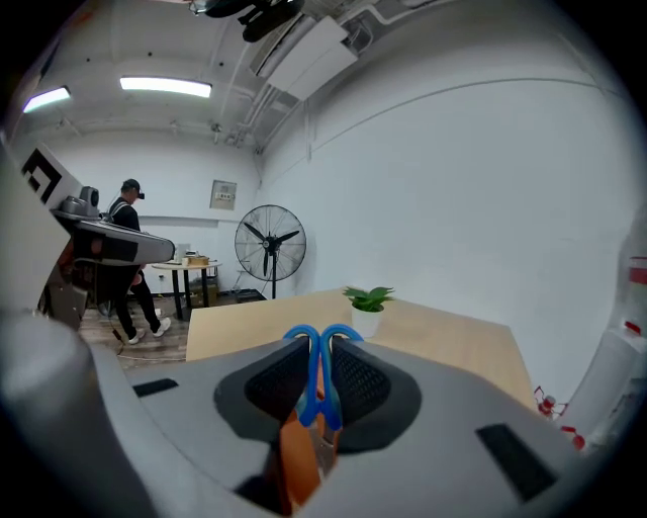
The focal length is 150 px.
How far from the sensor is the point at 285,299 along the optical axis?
2.416 feet

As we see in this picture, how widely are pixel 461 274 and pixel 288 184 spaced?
1927mm

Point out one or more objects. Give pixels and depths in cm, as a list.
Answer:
- potted plant (368, 305): 45.5 cm
- fan (270, 243): 137.3 cm

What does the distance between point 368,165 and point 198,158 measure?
285.9 cm

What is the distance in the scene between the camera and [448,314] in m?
0.61

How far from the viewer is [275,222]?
140.2 cm

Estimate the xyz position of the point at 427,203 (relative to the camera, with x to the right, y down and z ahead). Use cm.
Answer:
(55.2, -31.4, 70.4)

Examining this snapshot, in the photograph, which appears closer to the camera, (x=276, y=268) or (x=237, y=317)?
(x=237, y=317)

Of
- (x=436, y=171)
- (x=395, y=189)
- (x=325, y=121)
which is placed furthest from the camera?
(x=325, y=121)

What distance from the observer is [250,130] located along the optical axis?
187.8 centimetres

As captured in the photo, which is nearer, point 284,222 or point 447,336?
point 447,336

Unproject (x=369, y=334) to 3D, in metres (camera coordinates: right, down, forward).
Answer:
(0.142, 0.228, 0.446)

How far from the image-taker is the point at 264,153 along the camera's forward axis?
2466 mm

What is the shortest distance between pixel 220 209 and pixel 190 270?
115.2 cm

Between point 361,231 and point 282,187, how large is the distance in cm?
142.3

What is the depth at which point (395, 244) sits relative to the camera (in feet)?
2.81

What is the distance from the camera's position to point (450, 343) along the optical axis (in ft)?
1.24

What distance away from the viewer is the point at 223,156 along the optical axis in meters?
2.12
